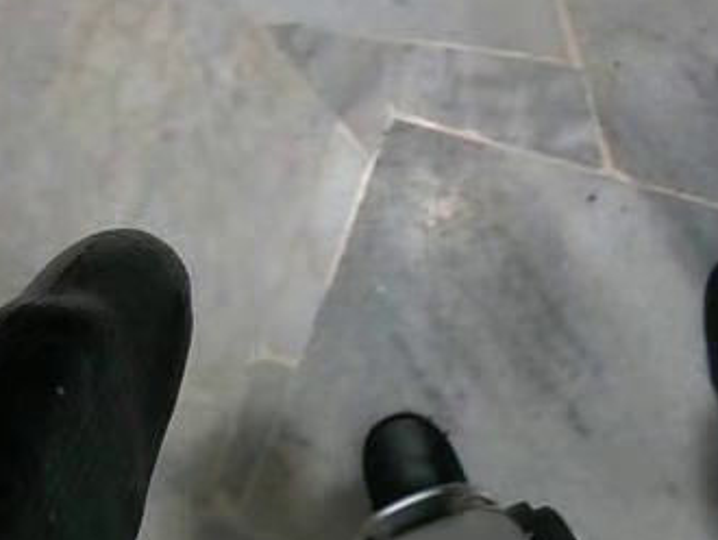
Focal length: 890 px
Tell me if point (655, 384) is nearer to the camera than 100 cm. Yes or no? yes
dist point (564, 192) to point (525, 223)? Straight line: 3.8 cm.
How far away does point (564, 192) sit from the point where this was shot? That's 66.1 cm.
Please estimate how far point (207, 253) lies from point (181, 170). I'd say 6.6 cm.
Please tell me the depth of point (181, 170) as seen from the camera. It's roughly 66.9 cm from the lens.
Estimate the camera's range to point (545, 475). I'd say 65.2 cm.
So how far away from us is point (525, 223) in this picture? Approximately 66.1 cm.
